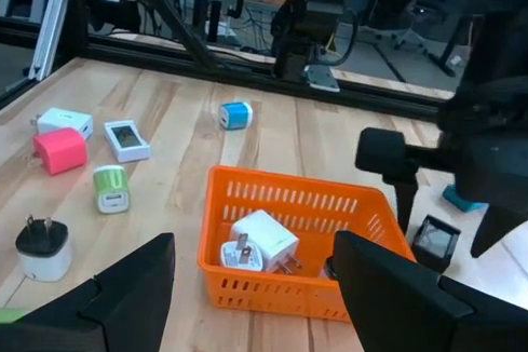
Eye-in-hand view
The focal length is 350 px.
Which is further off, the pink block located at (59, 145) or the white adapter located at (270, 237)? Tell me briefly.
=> I'd go with the pink block.
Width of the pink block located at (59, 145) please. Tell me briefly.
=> I'd estimate 42 mm.
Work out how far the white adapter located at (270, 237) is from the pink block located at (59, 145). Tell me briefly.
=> Estimated: 218 mm.
